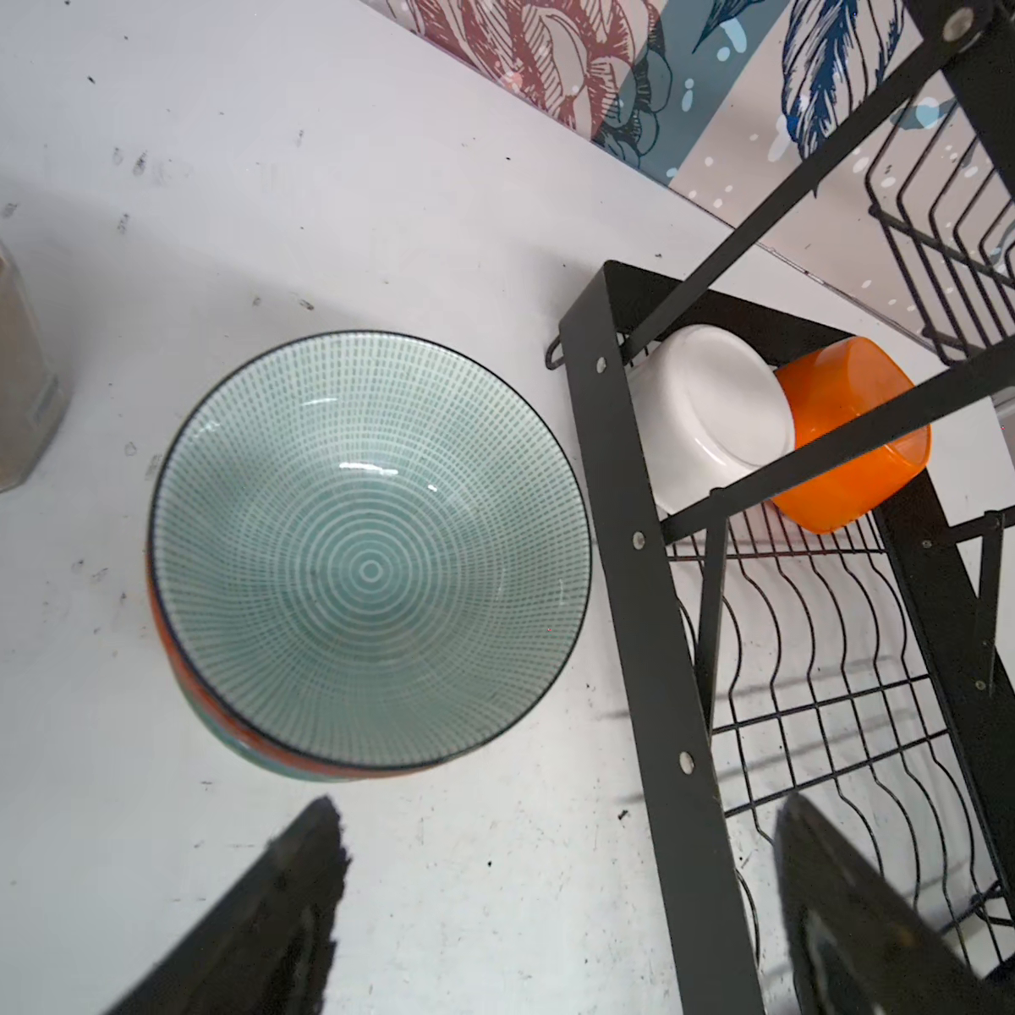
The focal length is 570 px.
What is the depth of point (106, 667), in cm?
21.0
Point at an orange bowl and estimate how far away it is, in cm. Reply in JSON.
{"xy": [842, 378], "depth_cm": 35.2}
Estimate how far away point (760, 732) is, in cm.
34.8
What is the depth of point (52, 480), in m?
0.221
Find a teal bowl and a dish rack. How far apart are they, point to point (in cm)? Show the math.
Teal bowl: pixel (369, 544), depth ≈ 18.9 cm
Dish rack: pixel (809, 657), depth ≈ 39.0 cm
Gap across the image ≈ 25.1 cm
Depth gap = 39.0 − 18.9 = 20.1 cm
Total distance = √(gap across the image² + depth gap²) = √(25.1² + 20.1²) = 32.2 cm
